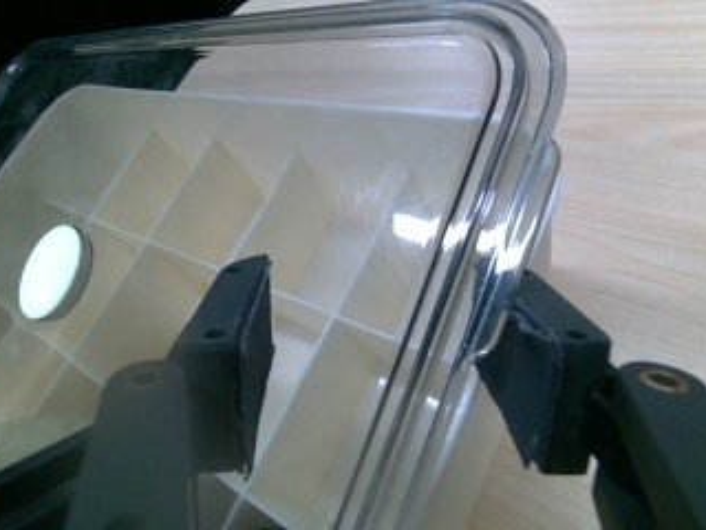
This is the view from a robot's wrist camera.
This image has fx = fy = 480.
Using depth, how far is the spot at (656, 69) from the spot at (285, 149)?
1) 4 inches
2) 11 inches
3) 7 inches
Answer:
3
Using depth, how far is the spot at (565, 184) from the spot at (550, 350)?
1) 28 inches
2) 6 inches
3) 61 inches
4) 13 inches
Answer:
2
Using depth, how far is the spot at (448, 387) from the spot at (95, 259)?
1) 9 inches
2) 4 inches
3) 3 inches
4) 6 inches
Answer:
1
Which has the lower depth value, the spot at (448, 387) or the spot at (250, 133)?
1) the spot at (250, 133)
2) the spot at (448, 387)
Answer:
2
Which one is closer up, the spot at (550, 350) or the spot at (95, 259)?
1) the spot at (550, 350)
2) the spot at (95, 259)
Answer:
1
